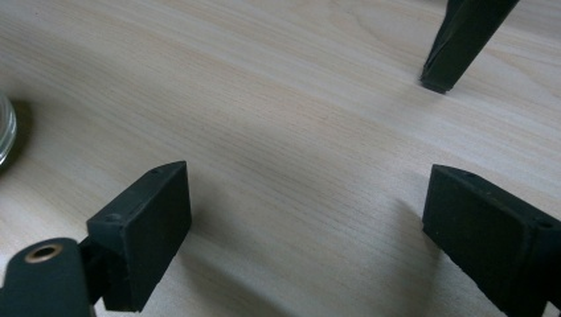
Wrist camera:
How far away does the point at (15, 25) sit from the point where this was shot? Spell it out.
Twenty-one centimetres
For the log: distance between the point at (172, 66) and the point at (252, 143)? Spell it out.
Eight centimetres
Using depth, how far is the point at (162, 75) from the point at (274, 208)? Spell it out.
Eleven centimetres
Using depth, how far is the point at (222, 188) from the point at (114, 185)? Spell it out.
Six centimetres
